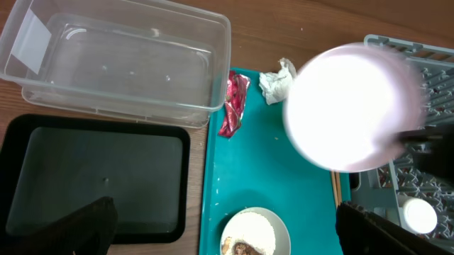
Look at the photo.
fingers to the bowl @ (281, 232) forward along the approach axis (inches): 8.2
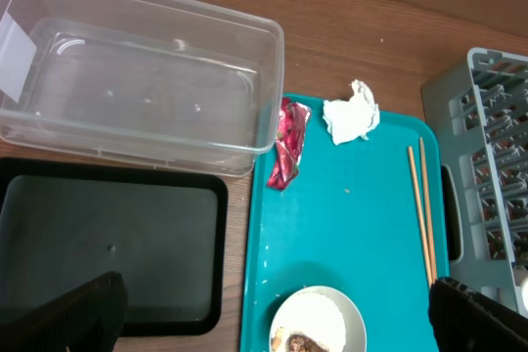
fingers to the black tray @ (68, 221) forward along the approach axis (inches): 9.7
